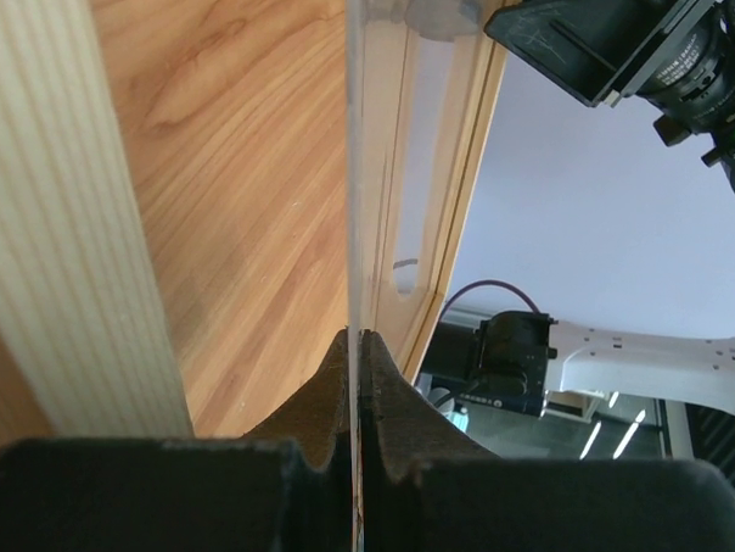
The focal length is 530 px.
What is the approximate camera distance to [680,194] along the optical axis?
0.729m

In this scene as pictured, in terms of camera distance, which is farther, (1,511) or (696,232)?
(696,232)

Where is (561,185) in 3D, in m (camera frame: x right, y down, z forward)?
(0.284, -0.132, 0.772)

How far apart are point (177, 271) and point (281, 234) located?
6.2 cm

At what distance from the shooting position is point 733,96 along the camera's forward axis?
14.02 inches

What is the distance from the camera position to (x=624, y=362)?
0.529 m

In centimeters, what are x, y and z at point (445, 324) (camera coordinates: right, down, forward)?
(9.1, 5.7, 61.5)

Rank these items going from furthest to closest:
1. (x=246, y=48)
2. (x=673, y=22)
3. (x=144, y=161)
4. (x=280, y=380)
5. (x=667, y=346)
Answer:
(x=667, y=346) → (x=673, y=22) → (x=280, y=380) → (x=246, y=48) → (x=144, y=161)

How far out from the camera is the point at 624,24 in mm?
293

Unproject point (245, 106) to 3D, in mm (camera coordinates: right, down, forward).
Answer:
(-34, -47, 145)

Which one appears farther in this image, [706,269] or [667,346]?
[706,269]

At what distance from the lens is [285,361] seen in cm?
21.4

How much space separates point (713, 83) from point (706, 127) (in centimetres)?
3.6

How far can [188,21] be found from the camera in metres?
0.114

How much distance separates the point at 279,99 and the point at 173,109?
5.6 centimetres

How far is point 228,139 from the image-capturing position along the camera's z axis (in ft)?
0.459

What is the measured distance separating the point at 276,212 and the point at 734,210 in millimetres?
768

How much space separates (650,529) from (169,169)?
4.46 inches

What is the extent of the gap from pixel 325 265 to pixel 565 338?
0.396m

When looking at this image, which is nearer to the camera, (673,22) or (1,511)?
(1,511)

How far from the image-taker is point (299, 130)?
0.186 meters

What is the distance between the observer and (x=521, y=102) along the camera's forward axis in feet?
2.308

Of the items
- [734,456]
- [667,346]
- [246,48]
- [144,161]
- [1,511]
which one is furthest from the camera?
[734,456]
